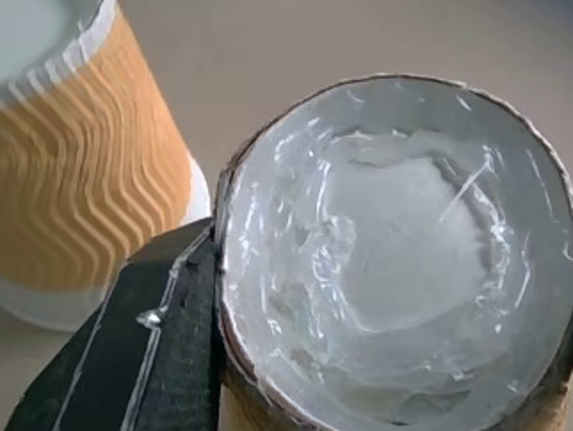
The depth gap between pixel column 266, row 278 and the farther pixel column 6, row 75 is 49mm.
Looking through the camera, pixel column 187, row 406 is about 81mm away.
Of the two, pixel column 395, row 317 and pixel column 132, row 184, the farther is pixel column 132, row 184.
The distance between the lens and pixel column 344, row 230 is 97mm.
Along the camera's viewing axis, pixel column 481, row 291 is 90mm out.
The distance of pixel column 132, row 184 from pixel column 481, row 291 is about 108mm.
